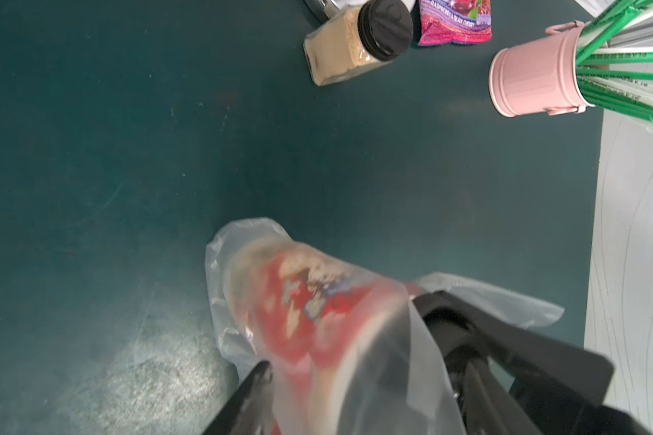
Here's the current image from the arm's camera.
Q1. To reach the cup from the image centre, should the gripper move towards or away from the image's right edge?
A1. towards

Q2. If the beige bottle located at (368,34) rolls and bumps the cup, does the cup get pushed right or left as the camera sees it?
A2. right

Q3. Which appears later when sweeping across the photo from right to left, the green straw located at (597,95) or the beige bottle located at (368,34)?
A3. the beige bottle

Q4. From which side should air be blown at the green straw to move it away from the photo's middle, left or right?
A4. left

